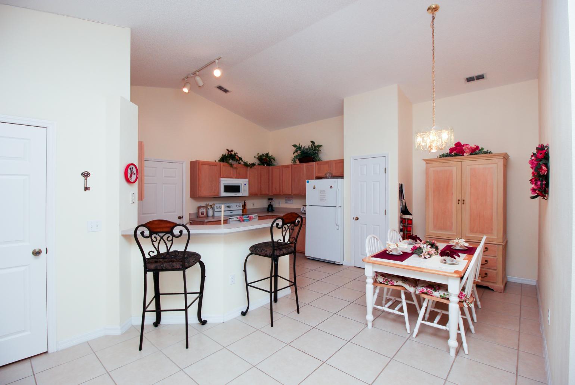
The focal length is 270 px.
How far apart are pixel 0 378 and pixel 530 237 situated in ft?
20.3

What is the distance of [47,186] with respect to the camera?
7.86 feet

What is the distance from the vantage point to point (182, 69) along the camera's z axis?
13.9ft

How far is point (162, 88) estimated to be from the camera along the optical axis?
5191mm

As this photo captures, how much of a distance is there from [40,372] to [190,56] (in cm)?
379

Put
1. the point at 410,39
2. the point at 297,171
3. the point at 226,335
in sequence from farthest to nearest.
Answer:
the point at 297,171 > the point at 410,39 > the point at 226,335

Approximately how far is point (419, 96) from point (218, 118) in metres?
4.15

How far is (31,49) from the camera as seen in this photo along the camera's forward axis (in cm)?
234

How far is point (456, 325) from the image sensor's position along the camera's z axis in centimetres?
230

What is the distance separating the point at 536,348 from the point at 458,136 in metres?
3.24

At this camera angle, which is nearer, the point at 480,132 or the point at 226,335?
the point at 226,335

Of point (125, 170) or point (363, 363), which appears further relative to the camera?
point (125, 170)

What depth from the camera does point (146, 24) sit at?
290 cm

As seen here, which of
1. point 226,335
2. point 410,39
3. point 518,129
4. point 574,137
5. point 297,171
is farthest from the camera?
point 297,171

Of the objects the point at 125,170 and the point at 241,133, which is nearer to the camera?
the point at 125,170

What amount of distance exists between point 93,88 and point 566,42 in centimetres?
354

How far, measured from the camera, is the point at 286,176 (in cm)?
650

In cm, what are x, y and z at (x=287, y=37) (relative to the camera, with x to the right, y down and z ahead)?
(0, -209, 363)

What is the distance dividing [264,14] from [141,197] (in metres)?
2.62

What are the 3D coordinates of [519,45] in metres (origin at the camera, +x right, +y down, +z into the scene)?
(2.85, -1.80, 3.28)

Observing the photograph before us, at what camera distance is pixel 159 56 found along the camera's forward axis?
12.1 feet

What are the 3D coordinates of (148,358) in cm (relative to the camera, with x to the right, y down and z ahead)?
(-120, 142, 230)

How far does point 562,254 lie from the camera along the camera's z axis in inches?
58.7
